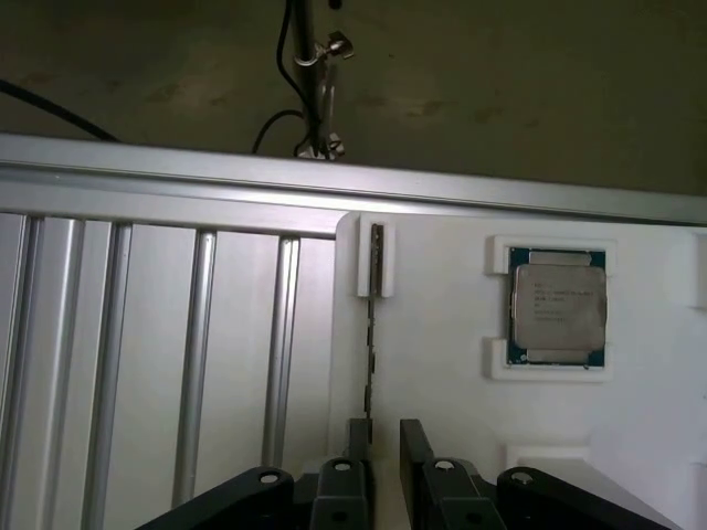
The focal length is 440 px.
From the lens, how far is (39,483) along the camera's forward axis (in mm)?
194

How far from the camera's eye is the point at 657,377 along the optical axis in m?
0.206

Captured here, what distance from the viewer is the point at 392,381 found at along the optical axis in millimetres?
199

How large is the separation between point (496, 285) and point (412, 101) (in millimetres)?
1016

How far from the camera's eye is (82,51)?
3.506ft

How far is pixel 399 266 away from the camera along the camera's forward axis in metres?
0.203

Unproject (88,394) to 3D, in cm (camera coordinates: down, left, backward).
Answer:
(5.7, 12.1, -19.8)

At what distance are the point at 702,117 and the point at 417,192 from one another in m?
1.371

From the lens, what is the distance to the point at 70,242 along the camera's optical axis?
0.662 ft

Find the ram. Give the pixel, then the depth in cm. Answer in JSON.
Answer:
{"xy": [375, 271], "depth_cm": 17.9}

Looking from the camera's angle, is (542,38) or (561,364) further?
(542,38)

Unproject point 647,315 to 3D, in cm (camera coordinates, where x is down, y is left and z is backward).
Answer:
(2.2, -14.2, -20.7)

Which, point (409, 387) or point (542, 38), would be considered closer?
point (409, 387)

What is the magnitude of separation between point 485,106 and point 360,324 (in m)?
1.086

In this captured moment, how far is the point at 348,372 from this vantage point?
19.9cm

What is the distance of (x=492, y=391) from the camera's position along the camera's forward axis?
0.656ft

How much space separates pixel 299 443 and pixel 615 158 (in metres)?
1.238
